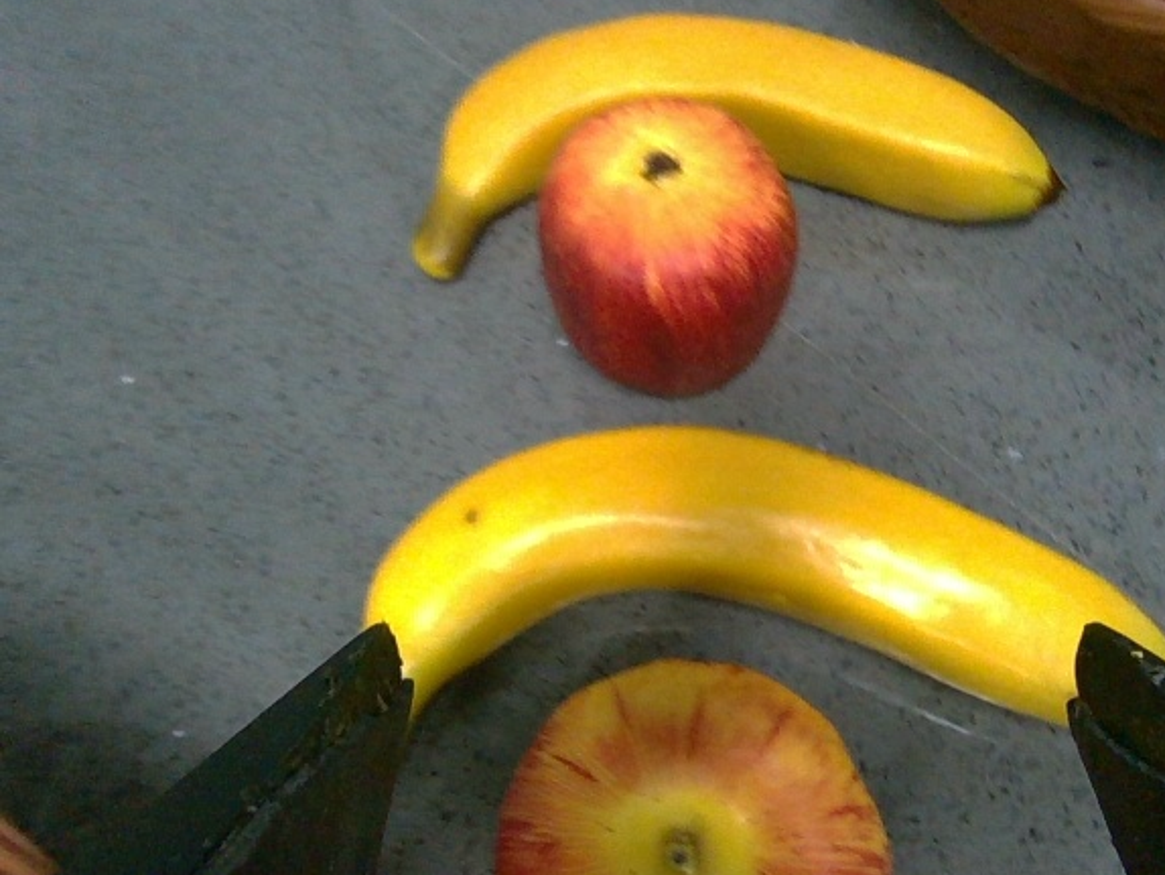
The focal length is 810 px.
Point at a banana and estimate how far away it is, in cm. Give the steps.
Pixel: (782, 526)
Edges: (381, 566), (1103, 579)
Size in the image = √((1103 - 381)² + (579 - 566)²) = 722 px
Actual size ≈ 16.2 cm
Depth = focal length × actual size / size in the image = 810 × 16.2 / 722 = 18.2 cm
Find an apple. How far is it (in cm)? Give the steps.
Pixel: (687, 800)
Edges: (504, 800), (871, 800)
Size in the image = 871 - 504 = 367 px
Actual size ≈ 6.3 cm
Depth = focal length × actual size / size in the image = 810 × 6.3 / 367 = 13.9 cm
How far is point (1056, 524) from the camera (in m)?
0.215
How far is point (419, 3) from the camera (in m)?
0.319
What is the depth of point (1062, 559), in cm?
17.8
